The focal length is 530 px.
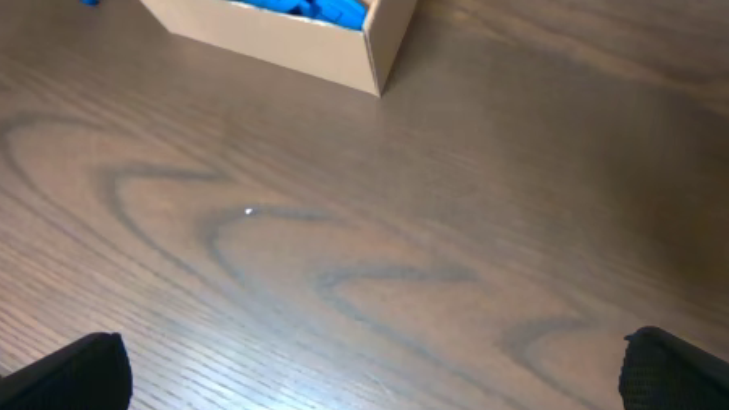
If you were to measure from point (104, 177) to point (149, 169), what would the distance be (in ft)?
0.126

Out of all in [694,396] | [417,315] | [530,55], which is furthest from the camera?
[530,55]

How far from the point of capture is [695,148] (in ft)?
1.229

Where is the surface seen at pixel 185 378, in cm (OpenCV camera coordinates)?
(-12.8, 12.4, 38.3)

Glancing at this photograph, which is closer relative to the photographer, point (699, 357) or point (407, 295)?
point (699, 357)

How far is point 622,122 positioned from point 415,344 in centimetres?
22.3

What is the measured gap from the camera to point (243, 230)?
0.400 metres

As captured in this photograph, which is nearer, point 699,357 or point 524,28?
point 699,357

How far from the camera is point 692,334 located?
0.352m

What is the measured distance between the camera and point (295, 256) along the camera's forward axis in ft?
1.284

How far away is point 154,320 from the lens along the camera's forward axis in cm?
39.4

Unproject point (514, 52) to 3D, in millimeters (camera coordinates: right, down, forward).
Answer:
(117, -119, 404)

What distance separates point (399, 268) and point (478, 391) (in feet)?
0.321

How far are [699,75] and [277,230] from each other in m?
0.337

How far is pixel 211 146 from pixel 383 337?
19.8 centimetres

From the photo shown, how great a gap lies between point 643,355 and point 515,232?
0.968 feet

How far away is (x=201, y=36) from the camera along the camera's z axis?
16.54 inches

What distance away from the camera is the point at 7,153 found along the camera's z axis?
0.435 meters

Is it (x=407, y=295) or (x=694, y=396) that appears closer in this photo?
(x=694, y=396)

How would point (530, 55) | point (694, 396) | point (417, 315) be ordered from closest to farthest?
point (694, 396) → point (417, 315) → point (530, 55)

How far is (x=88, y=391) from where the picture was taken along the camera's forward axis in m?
0.086

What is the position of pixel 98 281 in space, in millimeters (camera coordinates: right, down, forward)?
(-203, 58, 405)

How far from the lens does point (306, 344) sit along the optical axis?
14.91 inches
